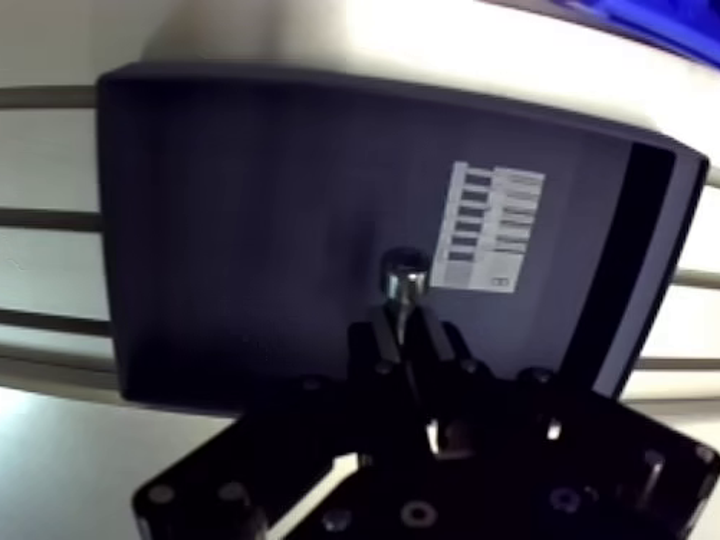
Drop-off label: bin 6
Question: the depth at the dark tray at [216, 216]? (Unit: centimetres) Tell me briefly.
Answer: 19.3 centimeters from the camera.

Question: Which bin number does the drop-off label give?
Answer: Bin 6

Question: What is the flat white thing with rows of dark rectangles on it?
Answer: It is a printed label or sheet.

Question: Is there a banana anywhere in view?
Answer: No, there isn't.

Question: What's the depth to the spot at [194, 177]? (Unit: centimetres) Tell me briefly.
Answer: Roughly 18.6 centimeters.

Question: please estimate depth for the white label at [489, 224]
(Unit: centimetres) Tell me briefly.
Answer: Roughly 20.3 centimeters from the viewpoint.

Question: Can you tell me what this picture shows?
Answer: A black gripper reaches over a dark, shallow tray that holds a small shiny metal object and a white printed label, with a pale surface and dark bars around it.

